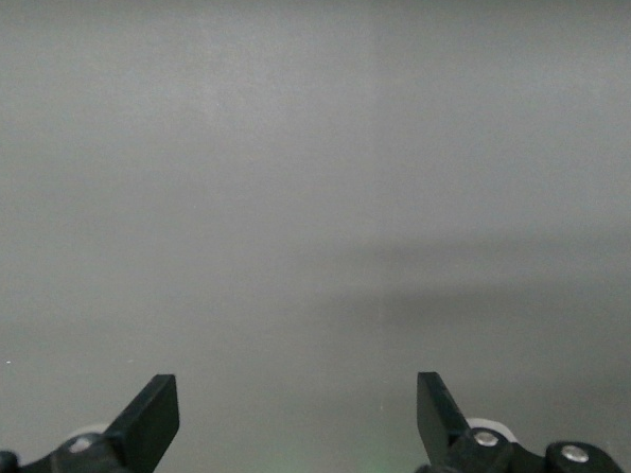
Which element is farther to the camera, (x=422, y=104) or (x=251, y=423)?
(x=251, y=423)

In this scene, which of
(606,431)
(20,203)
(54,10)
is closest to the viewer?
(54,10)

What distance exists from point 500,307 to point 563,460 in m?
0.53

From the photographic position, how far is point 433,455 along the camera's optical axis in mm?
126

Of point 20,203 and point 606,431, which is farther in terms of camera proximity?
point 606,431

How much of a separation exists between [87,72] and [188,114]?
0.14m

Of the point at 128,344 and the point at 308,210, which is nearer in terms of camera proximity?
the point at 308,210

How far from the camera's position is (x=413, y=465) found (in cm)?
63.9

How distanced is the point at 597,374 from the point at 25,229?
85.6 centimetres

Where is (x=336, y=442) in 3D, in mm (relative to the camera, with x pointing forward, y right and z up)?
(635, 33, -323)

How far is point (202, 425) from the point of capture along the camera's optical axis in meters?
0.64

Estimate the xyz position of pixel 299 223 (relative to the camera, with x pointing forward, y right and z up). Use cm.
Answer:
(56.5, -2.1, 1.8)

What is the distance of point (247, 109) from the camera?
1.762 ft

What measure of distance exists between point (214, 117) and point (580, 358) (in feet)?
2.06

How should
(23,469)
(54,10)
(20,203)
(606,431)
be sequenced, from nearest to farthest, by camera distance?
(23,469)
(54,10)
(20,203)
(606,431)

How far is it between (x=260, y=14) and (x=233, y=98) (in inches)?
4.18

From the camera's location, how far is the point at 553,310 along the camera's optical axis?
22.83 inches

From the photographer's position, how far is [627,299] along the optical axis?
573 millimetres

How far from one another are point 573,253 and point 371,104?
1.144ft

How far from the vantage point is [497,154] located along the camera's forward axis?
1.766ft

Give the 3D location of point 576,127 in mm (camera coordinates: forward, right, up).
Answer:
(528, 341, 142)

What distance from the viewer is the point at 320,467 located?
645 millimetres

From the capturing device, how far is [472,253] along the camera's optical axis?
56.7 centimetres
